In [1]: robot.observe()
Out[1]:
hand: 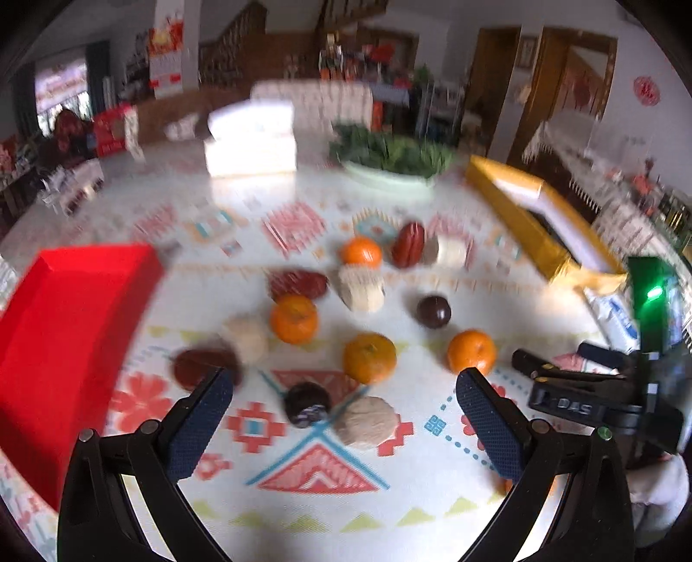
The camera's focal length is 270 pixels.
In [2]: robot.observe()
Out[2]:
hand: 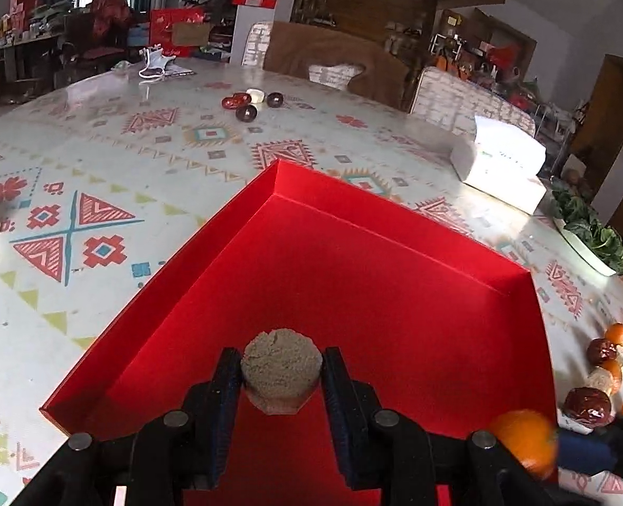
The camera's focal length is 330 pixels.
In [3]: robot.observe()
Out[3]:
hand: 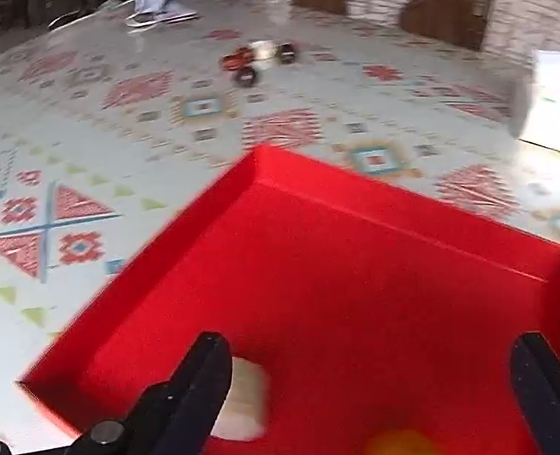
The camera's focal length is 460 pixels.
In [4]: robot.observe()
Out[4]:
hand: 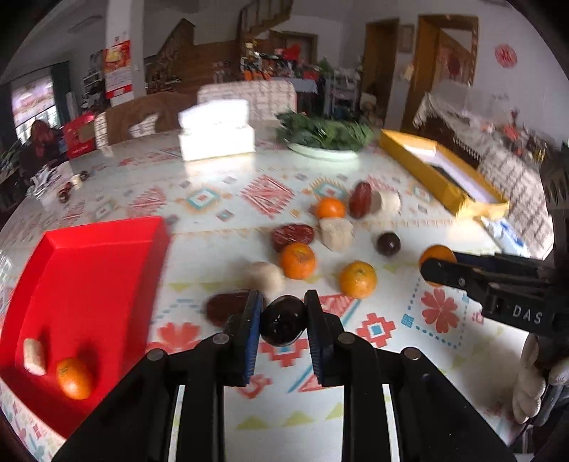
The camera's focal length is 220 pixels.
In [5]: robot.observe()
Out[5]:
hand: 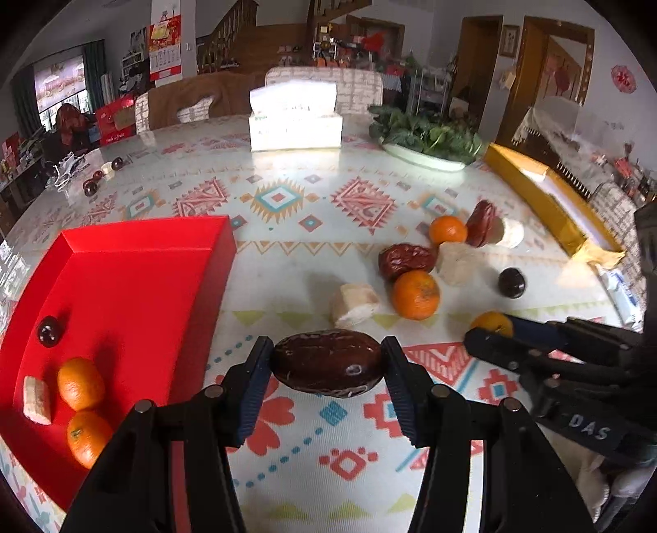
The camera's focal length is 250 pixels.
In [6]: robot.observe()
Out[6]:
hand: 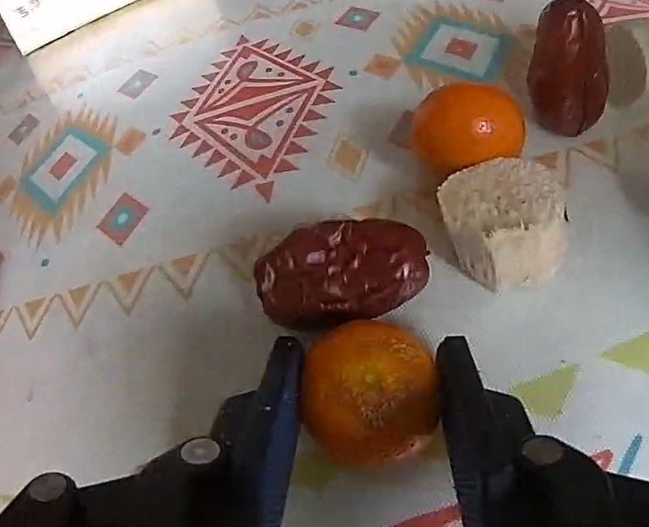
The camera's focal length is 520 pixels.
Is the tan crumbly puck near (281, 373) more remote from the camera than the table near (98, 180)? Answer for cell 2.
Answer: No.
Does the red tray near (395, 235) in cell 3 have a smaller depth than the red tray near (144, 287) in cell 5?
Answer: No.
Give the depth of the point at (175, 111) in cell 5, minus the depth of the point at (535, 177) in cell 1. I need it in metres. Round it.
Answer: -0.69 m.
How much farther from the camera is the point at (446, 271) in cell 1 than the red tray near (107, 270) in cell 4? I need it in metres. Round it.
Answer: 0.07 m.
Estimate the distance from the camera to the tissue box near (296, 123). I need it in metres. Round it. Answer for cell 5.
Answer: 0.32 m.
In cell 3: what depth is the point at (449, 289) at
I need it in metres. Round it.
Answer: 0.27 m.
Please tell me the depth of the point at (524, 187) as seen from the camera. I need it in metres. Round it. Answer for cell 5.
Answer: 0.32 m.
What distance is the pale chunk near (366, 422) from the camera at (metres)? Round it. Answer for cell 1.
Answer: 0.12 m.
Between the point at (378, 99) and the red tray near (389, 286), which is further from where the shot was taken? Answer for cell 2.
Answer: The point at (378, 99).
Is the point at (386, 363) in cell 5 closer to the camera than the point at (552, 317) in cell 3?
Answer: Yes.
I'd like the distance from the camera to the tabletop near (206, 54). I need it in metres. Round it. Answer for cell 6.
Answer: 0.24 m.
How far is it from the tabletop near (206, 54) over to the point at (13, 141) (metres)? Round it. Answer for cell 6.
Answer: 0.11 m.
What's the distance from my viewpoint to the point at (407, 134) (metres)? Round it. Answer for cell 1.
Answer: 3.38 m.
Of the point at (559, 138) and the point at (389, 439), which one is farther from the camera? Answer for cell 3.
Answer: The point at (559, 138).
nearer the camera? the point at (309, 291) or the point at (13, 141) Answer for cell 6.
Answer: The point at (309, 291).
